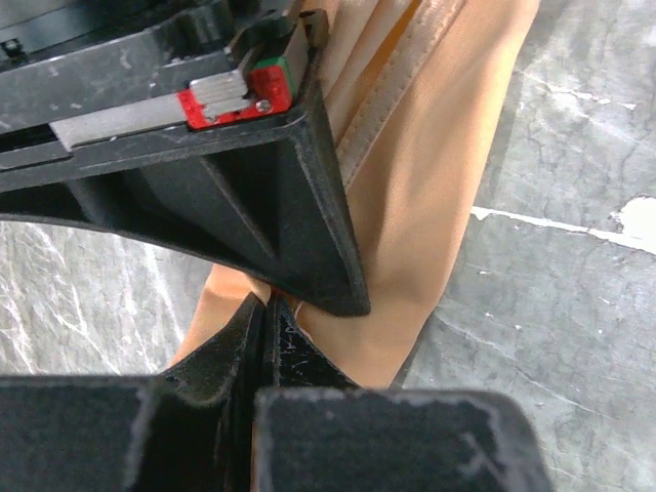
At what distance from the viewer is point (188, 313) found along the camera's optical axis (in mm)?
201

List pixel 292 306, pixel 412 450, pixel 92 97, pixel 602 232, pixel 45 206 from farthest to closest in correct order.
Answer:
pixel 292 306
pixel 602 232
pixel 45 206
pixel 92 97
pixel 412 450

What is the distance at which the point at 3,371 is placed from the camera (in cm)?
28.2

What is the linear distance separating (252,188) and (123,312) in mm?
148

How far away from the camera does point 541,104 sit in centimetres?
13.1

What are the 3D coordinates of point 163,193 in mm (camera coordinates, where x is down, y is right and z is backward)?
(-14, -44, -114)

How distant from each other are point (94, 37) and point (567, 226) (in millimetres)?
128

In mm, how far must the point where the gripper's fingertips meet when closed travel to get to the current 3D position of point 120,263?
110

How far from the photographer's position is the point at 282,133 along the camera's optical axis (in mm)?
81

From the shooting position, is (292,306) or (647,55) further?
(292,306)

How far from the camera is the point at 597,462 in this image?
0.139 m

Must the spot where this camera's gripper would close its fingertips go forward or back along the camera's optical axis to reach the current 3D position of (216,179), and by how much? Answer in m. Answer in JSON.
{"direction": "back", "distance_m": 0.043}

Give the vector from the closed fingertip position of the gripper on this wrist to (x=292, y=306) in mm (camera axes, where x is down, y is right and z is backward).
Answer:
(2, 8, -4)

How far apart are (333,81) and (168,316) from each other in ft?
0.442

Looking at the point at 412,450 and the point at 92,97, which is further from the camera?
the point at 92,97

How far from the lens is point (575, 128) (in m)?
0.129

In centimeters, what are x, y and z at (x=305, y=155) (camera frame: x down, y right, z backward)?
(-1.8, -0.5, -8.8)

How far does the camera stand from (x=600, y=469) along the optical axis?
0.458ft

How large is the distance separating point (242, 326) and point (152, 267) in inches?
4.69

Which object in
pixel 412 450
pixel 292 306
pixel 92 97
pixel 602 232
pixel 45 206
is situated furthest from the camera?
pixel 292 306

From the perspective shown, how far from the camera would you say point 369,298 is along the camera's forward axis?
154 mm

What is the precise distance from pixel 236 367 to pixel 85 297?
19.0cm

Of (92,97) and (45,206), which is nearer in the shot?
(92,97)

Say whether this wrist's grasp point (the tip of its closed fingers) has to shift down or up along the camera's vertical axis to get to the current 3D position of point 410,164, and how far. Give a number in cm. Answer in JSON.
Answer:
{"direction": "up", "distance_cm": 4.4}

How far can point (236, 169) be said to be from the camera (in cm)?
10.7

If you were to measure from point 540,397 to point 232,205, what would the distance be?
0.112m

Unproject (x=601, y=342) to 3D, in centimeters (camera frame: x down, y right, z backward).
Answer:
(2.8, 7.8, -13.4)
